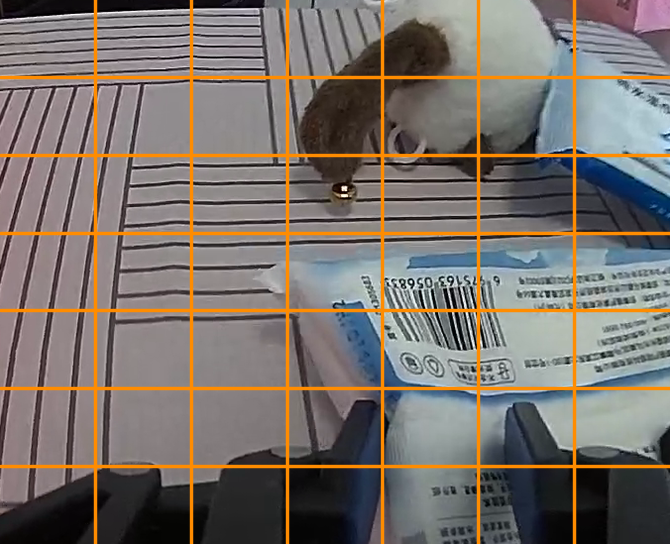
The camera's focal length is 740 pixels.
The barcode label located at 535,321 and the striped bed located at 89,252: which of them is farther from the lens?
the striped bed
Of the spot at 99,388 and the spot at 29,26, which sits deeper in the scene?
the spot at 29,26
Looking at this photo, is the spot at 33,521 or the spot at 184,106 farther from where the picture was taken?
the spot at 184,106
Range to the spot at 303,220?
roughly 25.5 cm
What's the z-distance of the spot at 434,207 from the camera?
roughly 26.5 cm
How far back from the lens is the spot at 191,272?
roughly 23.3 cm
